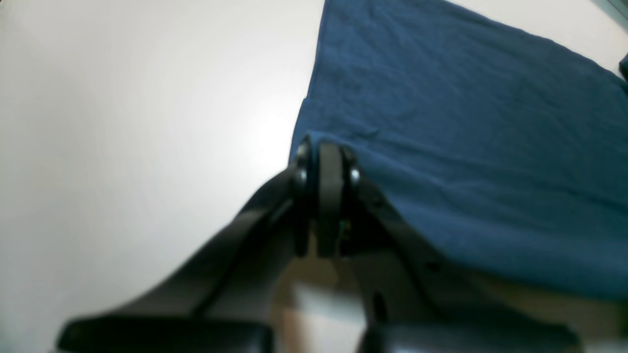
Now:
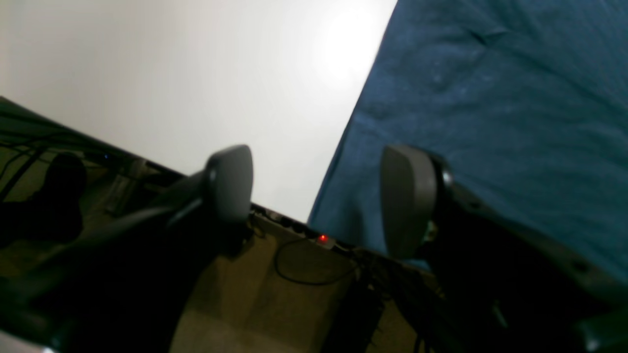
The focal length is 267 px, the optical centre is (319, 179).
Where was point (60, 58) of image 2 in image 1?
out of view
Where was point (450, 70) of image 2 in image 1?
out of view
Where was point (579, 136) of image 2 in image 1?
out of view
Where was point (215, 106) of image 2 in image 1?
out of view
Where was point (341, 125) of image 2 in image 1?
out of view
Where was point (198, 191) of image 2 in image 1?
on the gripper
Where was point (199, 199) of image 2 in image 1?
on the gripper
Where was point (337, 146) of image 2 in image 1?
out of view
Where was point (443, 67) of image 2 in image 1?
out of view
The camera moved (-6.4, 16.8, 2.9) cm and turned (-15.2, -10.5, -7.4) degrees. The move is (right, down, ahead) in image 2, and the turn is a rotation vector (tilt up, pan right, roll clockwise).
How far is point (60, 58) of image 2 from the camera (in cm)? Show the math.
In image 1: out of view, so can't triangulate
Depth: about 15.8 cm
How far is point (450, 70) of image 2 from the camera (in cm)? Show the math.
In image 1: out of view, so can't triangulate
Depth: about 16.0 cm
